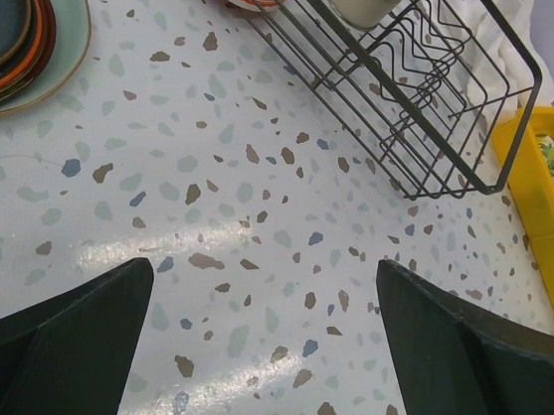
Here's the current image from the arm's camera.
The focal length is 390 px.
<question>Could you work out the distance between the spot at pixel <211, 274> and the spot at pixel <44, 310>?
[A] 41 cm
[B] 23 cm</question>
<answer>B</answer>
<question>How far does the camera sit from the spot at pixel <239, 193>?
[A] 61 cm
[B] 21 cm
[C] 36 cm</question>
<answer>C</answer>
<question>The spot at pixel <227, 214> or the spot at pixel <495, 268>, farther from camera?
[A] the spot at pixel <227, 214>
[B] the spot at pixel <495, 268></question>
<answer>B</answer>
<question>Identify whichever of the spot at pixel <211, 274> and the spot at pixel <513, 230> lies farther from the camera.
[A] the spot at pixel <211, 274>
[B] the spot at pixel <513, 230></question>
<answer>B</answer>
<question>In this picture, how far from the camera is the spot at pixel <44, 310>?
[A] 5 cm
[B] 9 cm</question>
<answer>B</answer>
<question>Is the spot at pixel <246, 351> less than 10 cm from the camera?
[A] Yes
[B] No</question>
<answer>B</answer>
